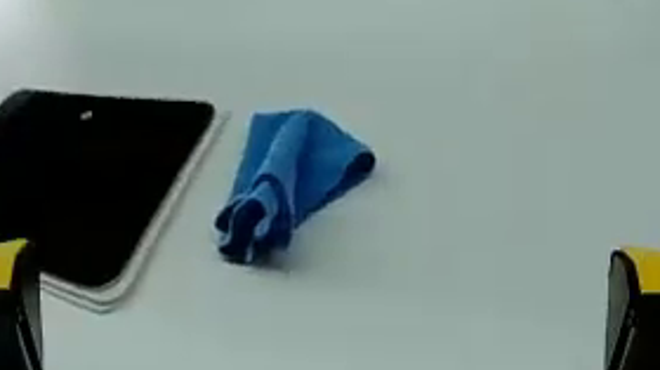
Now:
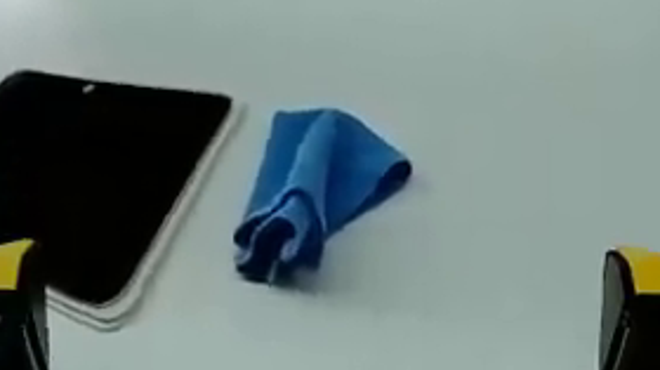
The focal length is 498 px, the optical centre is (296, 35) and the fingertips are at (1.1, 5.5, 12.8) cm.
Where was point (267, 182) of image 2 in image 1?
[244, 175]
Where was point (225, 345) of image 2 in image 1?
[209, 320]
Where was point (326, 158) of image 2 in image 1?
[296, 151]
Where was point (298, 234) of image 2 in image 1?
[268, 215]
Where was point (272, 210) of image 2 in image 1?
[246, 195]
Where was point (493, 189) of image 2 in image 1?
[456, 178]
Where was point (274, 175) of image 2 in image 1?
[250, 168]
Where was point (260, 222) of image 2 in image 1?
[236, 206]
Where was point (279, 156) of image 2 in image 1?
[255, 152]
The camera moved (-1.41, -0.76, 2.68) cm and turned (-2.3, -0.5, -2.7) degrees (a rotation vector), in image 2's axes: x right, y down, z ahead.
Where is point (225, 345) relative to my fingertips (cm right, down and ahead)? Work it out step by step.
In image 1: (209, 320)
Lens distortion: too large to triangulate
Depth ≈ 17.9 cm
Right of the camera ≈ -3.0 cm
Down from the camera ≈ 13.1 cm
Offset = (right, down, depth) - fingertips = (-3.0, 13.1, 17.9) - (1.1, 5.5, 12.8) = (-4.1, 7.6, 5.1) cm
Between the fingers? no
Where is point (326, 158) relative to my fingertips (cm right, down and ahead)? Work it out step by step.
In image 1: (296, 151)
Lens distortion: small
Corrected for the turn = (296, 151) rotated by (2.3, 0.5, 2.7) degrees = (295, 130)
Disparity in x = 295 - 326 = -31 px
Pixels from centre = 295 - 296 = -1 px
Depth = (focal length × move right - pixels from centre × move ahead) / disparity = (498 × (-1.41) - (-1) × 2.68) / (-31) = (-702.18 - (-2.68)) / (-31) = -699.5 / (-31) = 22.6 cm
Right of the camera ≈ 1.4 cm
Down from the camera ≈ 5.7 cm
Offset = (right, down, depth) - fingertips = (1.4, 5.7, 22.6) - (1.1, 5.5, 12.8) = (0.3, 0.2, 9.8) cm
Between the fingers? no
